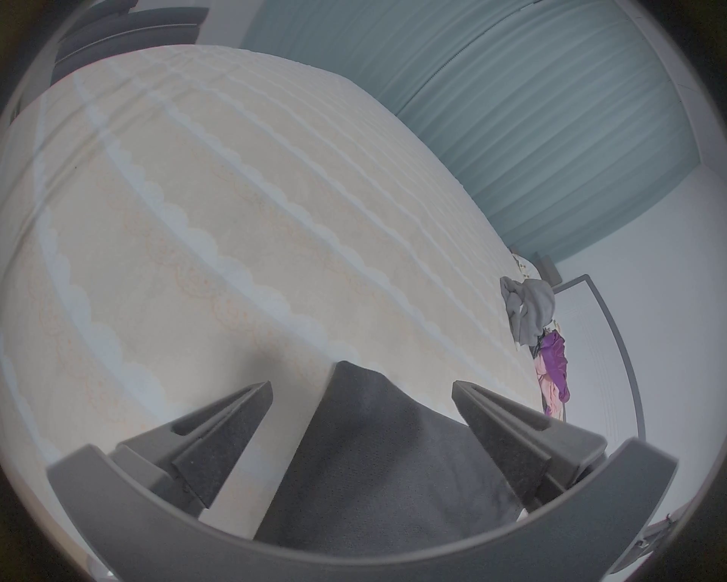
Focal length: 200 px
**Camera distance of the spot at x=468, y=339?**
Close to 23.6 centimeters.

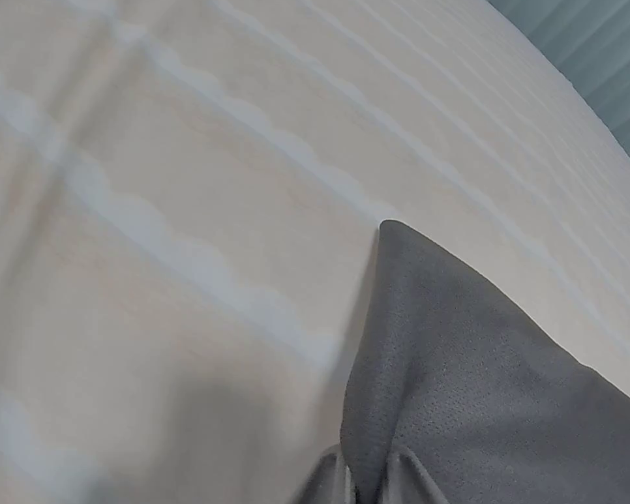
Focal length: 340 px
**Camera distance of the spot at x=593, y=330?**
Close to 21.0 centimeters.

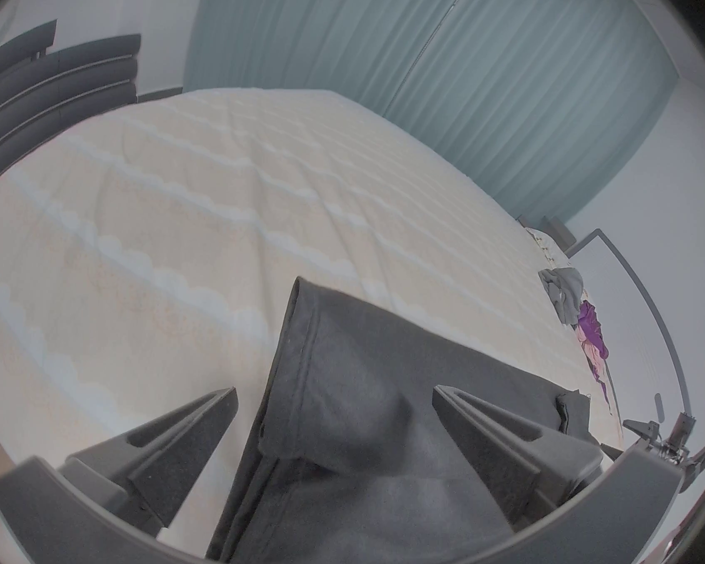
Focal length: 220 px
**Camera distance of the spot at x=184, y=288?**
Close to 10.4 centimeters.

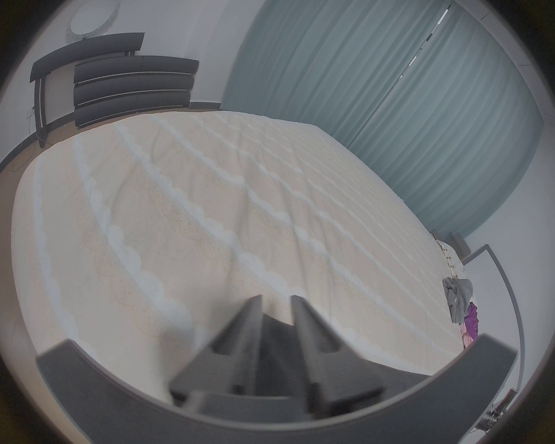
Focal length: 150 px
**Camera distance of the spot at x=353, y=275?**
Close to 19.1 centimeters.

